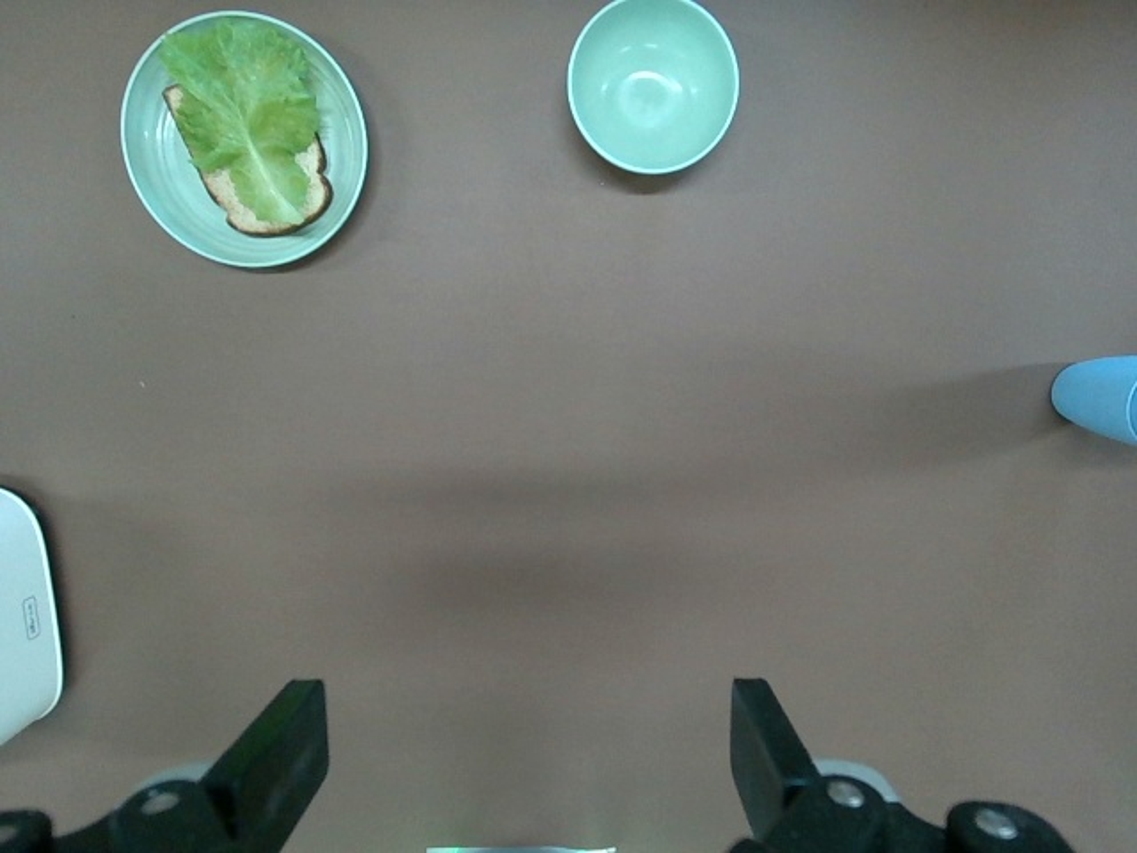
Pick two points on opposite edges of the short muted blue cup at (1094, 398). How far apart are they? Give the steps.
Real size ~ 6.5 cm
Opposite edges: (1094, 359), (1094, 432)
Size in pixels = 432 - 359 = 73 px
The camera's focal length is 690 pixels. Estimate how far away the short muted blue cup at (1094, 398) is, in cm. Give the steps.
Depth = focal length * real size / size in pixels = 690 * 6.5 / 73 = 61.4 cm
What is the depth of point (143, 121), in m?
0.564
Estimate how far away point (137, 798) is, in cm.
10.3
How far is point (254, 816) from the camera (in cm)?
11.7
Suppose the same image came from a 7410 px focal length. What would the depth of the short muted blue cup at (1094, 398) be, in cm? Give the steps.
Depth = focal length * real size / size in pixels = 7410 * 6.5 / 73 = 659.8 cm
